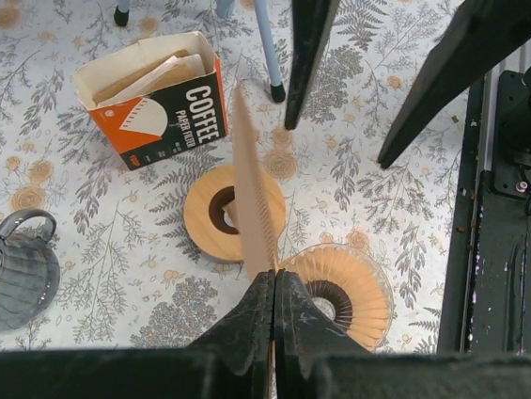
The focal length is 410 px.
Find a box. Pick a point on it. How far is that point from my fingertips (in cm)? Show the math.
Where the fingertips would meet: at (280, 281), depth ≈ 14.9 cm
Box: at (159, 124), depth ≈ 45.1 cm
Ahead = object depth - fingertip depth = 45.1 - 14.9 = 30.2 cm
Right of the fingertips ≈ -14.0 cm
Down from the fingertips ≈ -13.7 cm
Straight-line distance = sqrt(ahead^2 + right^2 + down^2) = sqrt(30.2^2 + (-14.0)^2 + (-13.7)^2) = 36.0 cm
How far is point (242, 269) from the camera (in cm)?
48.4
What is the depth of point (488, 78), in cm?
59.3
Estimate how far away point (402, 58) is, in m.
0.59
